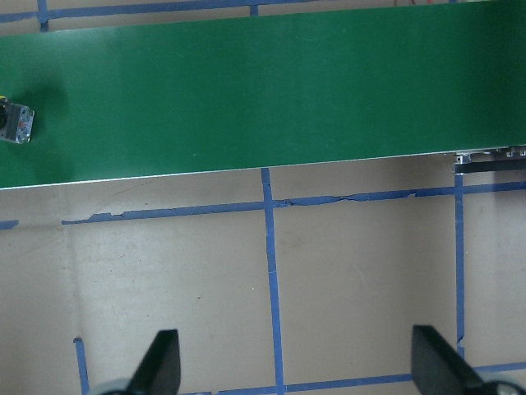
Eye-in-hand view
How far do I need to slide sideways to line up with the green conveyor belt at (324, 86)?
Close to 4.8 cm right.
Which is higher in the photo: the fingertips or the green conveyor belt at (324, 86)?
In the photo, the green conveyor belt at (324, 86) appears higher than the fingertips.
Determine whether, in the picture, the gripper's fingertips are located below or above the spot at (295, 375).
The gripper's fingertips appear above the spot at (295, 375) in the picture.
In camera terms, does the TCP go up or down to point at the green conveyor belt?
The answer is up.
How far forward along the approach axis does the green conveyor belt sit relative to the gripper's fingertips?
Estimated 24.4 cm.
